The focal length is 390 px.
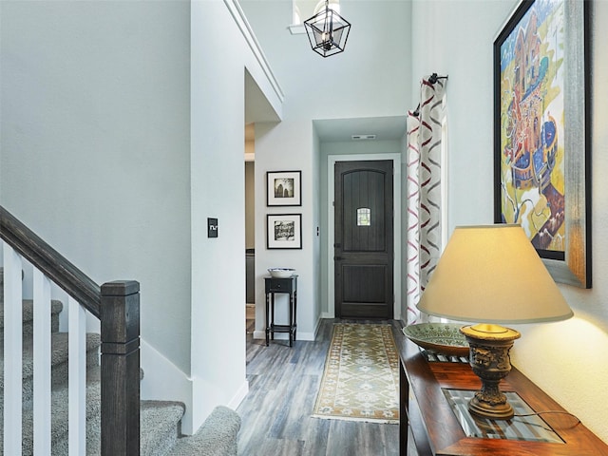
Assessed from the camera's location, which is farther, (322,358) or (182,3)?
(322,358)

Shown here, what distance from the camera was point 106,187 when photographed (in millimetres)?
2043

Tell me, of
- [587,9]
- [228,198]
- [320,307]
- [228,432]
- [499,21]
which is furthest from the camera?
[320,307]

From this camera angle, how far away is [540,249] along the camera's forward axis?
4.18ft

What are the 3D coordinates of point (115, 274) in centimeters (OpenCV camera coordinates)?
(-98, 24, 204)

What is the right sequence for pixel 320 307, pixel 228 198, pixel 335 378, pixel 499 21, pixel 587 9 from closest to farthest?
pixel 587 9 < pixel 499 21 < pixel 228 198 < pixel 335 378 < pixel 320 307

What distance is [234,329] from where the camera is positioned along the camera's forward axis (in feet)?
8.79

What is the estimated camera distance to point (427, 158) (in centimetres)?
273

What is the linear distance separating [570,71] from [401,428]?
1.71 meters

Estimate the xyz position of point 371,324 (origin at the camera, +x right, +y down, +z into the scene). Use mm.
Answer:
(912, 1295, 5254)

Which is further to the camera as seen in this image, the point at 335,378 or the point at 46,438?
the point at 335,378

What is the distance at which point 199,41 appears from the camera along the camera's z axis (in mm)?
2066

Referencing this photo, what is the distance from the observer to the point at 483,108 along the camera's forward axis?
6.31 ft

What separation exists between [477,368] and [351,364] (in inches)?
109

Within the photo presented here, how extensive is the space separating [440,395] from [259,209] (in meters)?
3.66

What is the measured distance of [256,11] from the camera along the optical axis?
464 centimetres

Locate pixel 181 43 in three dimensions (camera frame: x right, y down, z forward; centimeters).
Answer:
(-62, -94, 198)

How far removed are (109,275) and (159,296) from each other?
0.99 feet

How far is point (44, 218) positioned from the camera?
83.0 inches

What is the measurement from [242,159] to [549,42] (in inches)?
81.9

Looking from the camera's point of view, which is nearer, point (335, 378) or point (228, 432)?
point (228, 432)

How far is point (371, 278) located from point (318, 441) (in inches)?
132

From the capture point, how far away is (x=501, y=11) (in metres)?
1.69
